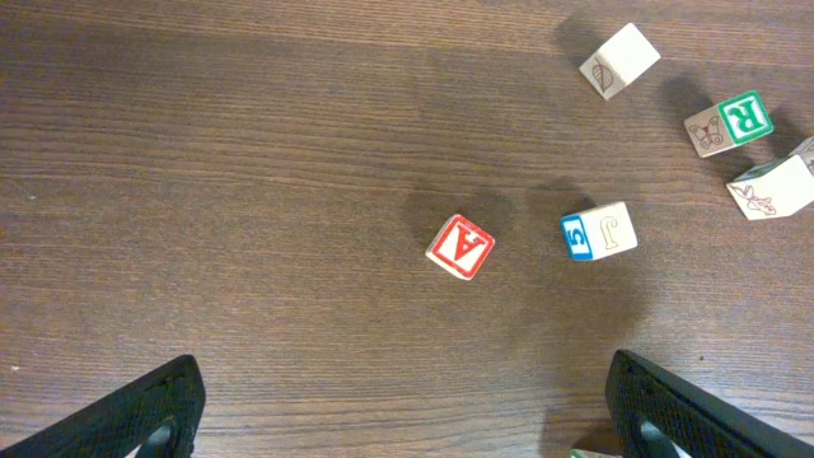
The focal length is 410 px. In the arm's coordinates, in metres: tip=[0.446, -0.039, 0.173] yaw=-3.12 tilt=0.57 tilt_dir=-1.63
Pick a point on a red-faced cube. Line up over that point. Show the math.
Red-faced cube: at (462, 246)
Where the gripper would land: (392, 311)
Gap right in the picture ≈ 0.041 m
Gap up in the picture ≈ 0.042 m
Picture right, in the arm's axes = (cos(yaw), sin(yaw)) = (cos(-3.12), sin(-3.12)) = (-1.000, -0.022)
Picture up, in the arm's axes = (-sin(yaw), cos(yaw)) = (0.022, -1.000)
Move = gap right × picture right + gap up × picture up = 0.041 × (-1.000, -0.022) + 0.042 × (0.022, -1.000) = (-0.040, -0.043) m
Target = tip + move = (0.446, -0.039) + (-0.040, -0.043) = (0.406, -0.082) m
Distance to move = √((-0.040)² + (-0.043)²) = 0.059 m
Lined up before the move (within 0.02 m)? 0.059 ≥ 0.02, so no
